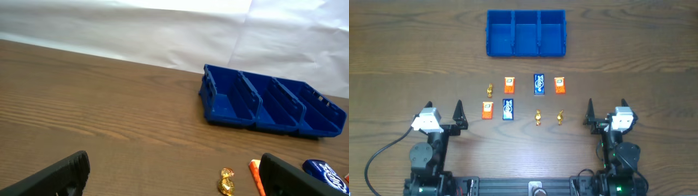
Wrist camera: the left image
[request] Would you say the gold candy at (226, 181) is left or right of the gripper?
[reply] right
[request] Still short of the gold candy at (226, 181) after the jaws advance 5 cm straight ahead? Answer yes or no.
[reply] yes
